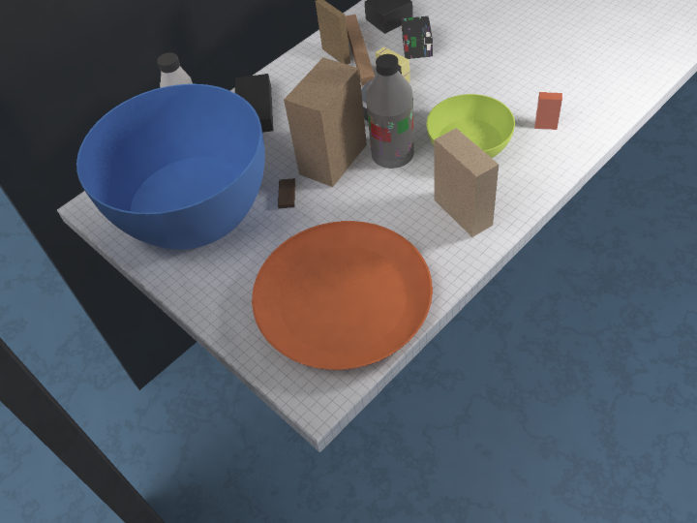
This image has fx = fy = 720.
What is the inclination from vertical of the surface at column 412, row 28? About 90 deg.
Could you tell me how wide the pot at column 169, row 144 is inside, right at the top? About 25 centimetres.
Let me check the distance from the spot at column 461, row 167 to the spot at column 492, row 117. About 23 centimetres.
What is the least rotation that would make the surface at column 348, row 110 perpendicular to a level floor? About 0 deg.
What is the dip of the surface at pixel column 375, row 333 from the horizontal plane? About 0 deg.
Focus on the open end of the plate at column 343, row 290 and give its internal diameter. About 23 centimetres.
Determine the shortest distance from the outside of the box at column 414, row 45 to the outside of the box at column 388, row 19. About 3 centimetres.
